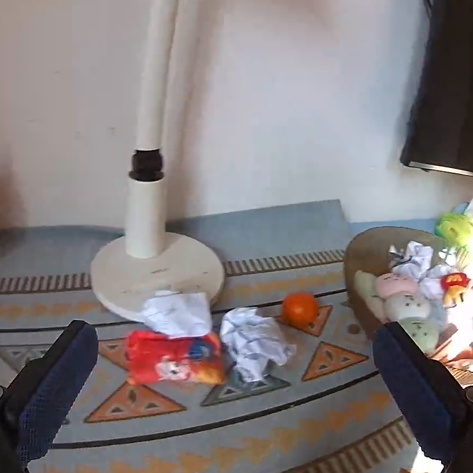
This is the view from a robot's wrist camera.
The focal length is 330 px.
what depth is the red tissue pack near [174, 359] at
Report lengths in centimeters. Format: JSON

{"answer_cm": 26.7}

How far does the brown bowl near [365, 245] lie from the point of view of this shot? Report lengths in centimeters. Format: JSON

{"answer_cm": 40.2}

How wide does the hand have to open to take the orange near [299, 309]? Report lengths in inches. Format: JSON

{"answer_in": 1.7}

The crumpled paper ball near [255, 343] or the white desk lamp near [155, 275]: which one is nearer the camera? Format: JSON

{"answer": "crumpled paper ball"}

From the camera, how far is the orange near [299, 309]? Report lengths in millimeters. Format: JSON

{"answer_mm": 344}

